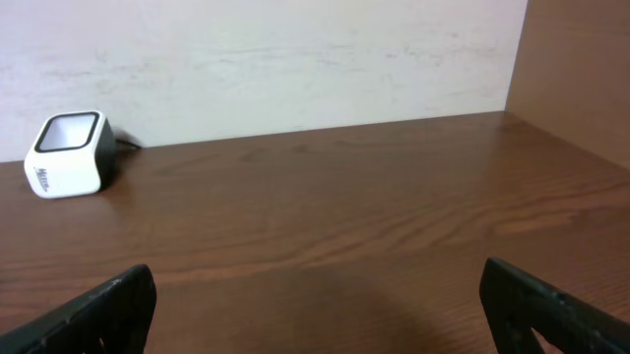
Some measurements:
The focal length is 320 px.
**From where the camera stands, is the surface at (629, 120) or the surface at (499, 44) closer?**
surface at (629, 120)

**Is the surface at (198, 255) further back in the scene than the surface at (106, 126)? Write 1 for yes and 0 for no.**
0

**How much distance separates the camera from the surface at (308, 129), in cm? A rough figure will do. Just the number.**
62

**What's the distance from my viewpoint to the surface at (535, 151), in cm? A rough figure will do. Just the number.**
52

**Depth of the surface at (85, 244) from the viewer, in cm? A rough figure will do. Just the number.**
36

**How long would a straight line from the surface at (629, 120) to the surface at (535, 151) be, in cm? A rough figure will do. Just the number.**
12

